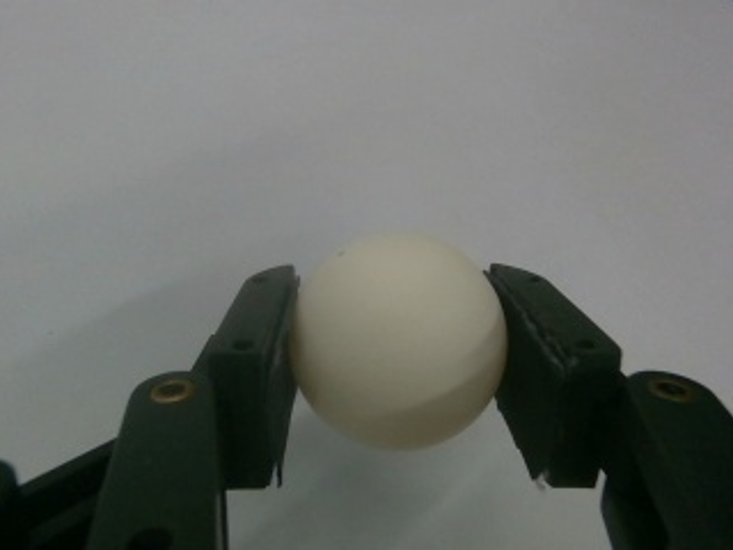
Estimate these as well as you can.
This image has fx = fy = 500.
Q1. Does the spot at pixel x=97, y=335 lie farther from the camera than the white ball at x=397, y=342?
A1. Yes

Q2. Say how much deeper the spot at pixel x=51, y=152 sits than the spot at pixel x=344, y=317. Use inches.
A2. 3.5 inches

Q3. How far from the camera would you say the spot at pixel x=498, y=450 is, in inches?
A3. 5.7 inches

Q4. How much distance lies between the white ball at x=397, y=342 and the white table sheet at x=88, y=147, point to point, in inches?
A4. 5.9 inches

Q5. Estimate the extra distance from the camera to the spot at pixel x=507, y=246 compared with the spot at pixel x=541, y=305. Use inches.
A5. 4.6 inches

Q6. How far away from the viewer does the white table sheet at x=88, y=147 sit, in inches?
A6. 6.6 inches

